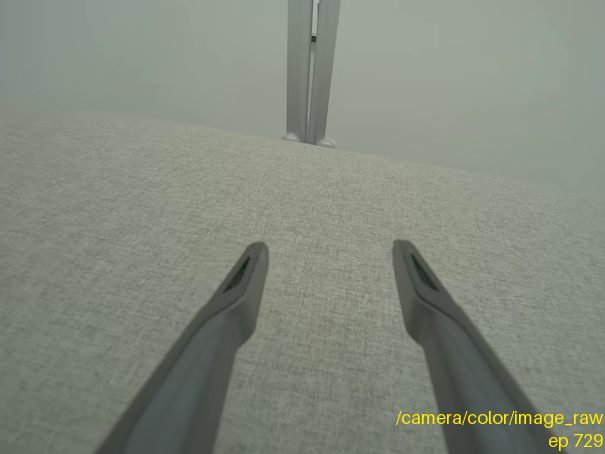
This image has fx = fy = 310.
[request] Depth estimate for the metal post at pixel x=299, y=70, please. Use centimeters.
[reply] 52.3 cm from the camera.
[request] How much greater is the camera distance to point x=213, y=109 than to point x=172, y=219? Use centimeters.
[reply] The gap is 42.2 cm.
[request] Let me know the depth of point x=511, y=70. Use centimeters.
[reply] Around 44.2 cm.
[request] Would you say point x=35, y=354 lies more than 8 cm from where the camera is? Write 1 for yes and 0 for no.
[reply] 1
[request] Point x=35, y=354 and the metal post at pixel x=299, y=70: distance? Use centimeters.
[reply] They're about 51.9 cm apart.
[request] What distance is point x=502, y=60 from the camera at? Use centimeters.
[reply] I'd estimate 43.7 cm.
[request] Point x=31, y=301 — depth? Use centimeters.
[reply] Approximately 13.4 cm.
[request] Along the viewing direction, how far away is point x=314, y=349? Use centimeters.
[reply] Maybe 12.5 cm.
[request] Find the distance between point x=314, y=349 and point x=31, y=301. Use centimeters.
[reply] Approximately 12.2 cm.
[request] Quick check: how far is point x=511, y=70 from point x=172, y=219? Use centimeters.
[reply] Estimated: 51.9 cm.
